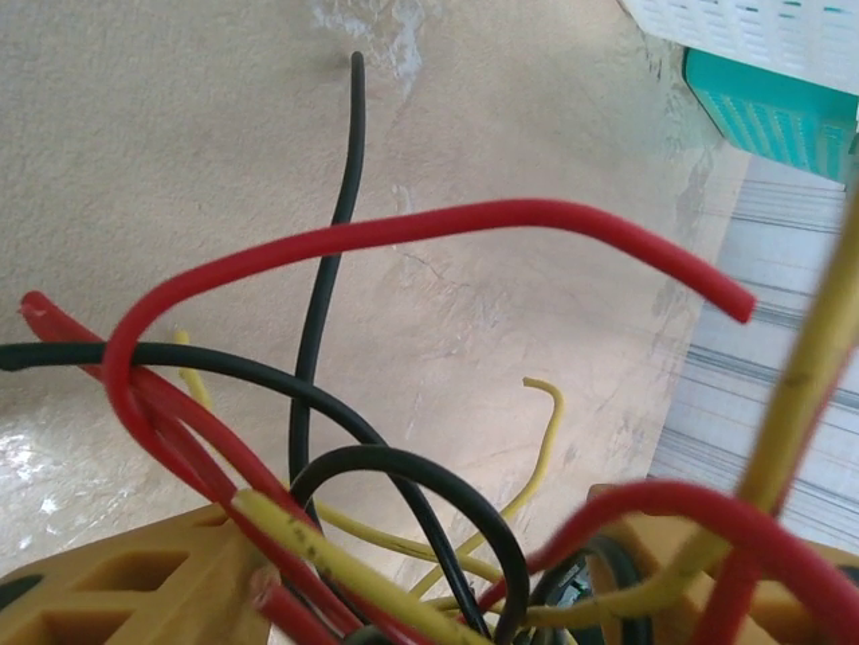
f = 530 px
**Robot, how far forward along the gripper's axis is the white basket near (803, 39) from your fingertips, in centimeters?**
13.9 cm.

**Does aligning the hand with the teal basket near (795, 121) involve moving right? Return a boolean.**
True

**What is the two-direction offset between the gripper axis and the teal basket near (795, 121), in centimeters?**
21.2 cm to the right, then 4.3 cm up.

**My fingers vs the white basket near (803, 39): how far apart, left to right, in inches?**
5.2 in to the right.

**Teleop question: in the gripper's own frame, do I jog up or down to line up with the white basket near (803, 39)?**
Up.

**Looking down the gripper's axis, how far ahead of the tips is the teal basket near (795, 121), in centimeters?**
25.2 cm.

